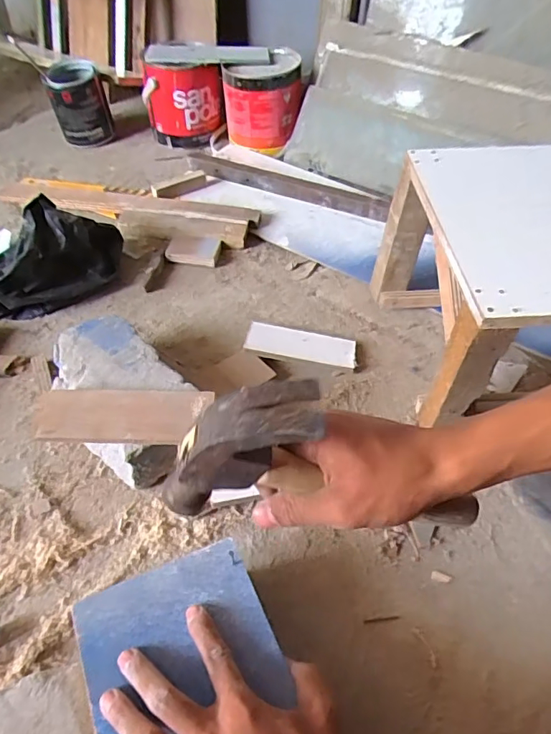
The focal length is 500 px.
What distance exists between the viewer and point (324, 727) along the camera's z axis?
0.331m

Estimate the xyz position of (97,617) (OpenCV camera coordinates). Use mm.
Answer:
(-137, 194, 391)

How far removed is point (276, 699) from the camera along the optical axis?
0.355 meters

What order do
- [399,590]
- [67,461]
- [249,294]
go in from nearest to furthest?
[399,590] < [67,461] < [249,294]

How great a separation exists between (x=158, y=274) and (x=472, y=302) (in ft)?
1.587

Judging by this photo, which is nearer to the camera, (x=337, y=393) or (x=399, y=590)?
(x=399, y=590)

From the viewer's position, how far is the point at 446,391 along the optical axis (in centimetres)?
51.6

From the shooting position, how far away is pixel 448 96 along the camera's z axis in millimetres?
854

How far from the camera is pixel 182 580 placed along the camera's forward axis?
1.353 feet

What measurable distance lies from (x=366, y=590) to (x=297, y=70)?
846 millimetres

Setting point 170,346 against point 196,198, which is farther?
point 196,198

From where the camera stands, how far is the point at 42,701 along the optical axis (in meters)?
0.363

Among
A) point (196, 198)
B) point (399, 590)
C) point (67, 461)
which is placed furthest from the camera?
point (196, 198)

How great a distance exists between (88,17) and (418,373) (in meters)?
1.033

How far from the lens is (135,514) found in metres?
0.526

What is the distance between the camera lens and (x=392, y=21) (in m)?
0.860

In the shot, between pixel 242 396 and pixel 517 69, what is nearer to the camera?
pixel 242 396

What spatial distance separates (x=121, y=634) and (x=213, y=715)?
0.314 ft

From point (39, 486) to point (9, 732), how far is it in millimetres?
241

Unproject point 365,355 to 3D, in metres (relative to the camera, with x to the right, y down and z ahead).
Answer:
(0.121, -0.016, 0.679)

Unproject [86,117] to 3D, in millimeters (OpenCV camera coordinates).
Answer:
(-363, -480, 969)

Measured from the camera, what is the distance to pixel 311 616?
0.471 meters

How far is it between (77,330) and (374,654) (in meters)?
0.462
